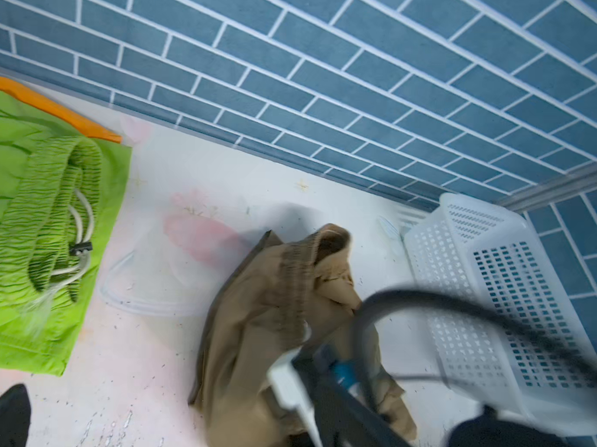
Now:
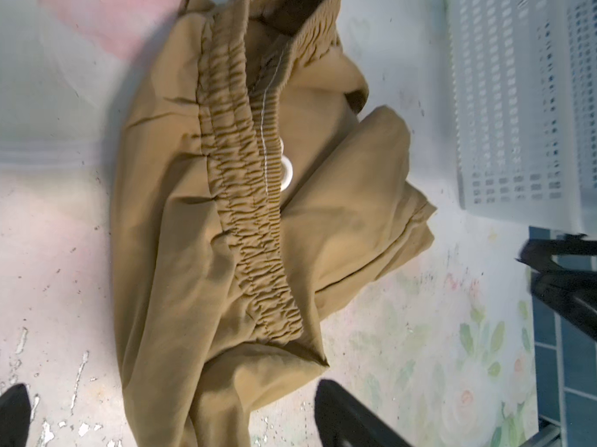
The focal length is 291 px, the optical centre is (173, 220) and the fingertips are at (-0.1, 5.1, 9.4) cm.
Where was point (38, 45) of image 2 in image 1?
[161, 253]
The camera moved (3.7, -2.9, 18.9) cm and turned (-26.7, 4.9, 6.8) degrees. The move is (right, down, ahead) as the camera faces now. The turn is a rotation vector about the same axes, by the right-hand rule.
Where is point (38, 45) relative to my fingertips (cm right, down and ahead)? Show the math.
In image 1: (161, 253)
Lens distortion: small
With the camera's turn undone = (161, 253) rotated by (26.7, -4.9, -6.8) degrees = (130, 116)
Parallax in x = 130 − 38 = 92 px
Pixels from centre = 130 − 173 = -43 px
Depth = (focal length × move right − pixels from centre × move ahead) / parallax = (291 × 3.7 − (-43) × 18.9) / 92 = (1076.7 − (-812.7)) / 92 = 1889.4 / 92 = 20.5 cm
Right of the camera ≈ -9.5 cm
Down from the camera ≈ -11.5 cm
Offset = (right, down, depth) − fingertips = (-9.5, -11.5, 20.5) − (-0.1, 5.1, 9.4) = (-9.4, -16.6, 11.1) cm
Would closing now pinch that exact spot? no
